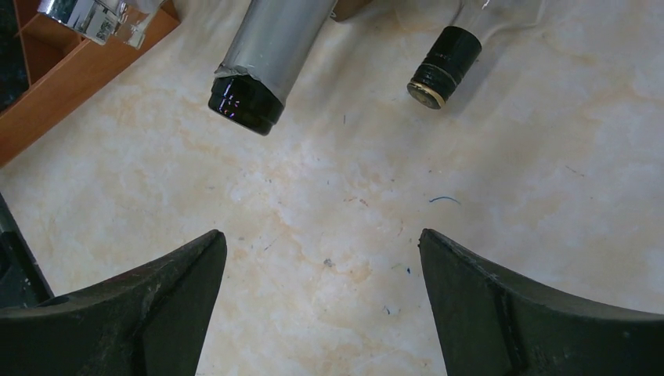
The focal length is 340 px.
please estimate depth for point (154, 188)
Point (154, 188) lies at roughly 35.1 cm from the camera.
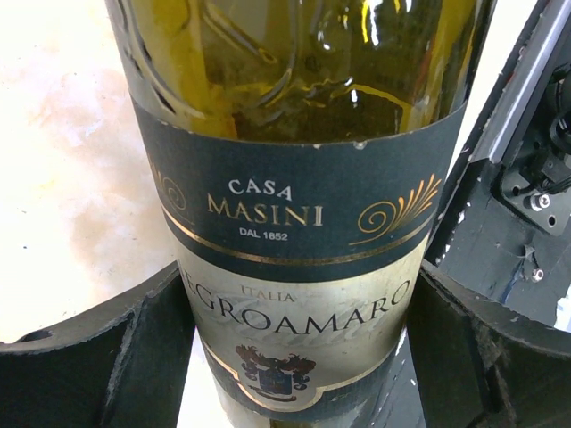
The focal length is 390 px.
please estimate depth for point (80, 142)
Point (80, 142) lies at roughly 19.4 cm from the camera.
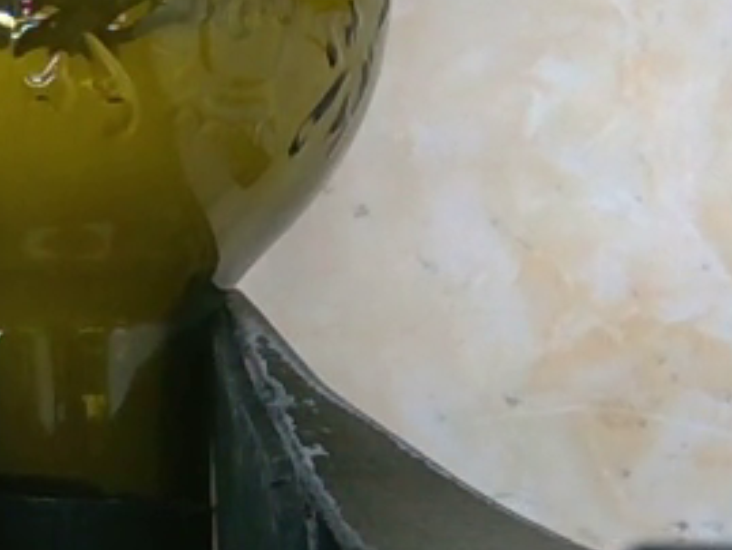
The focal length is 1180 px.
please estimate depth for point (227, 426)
Point (227, 426) lies at roughly 11.8 cm from the camera.
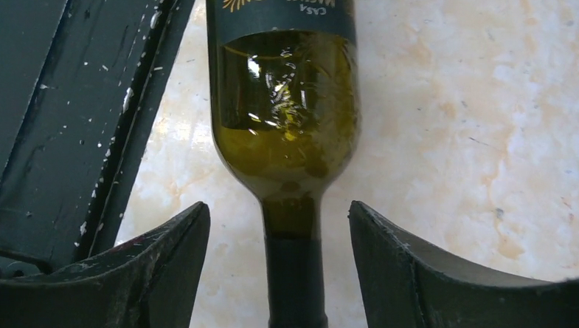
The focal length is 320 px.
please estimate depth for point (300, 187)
Point (300, 187) lies at roughly 13.5 cm from the camera.
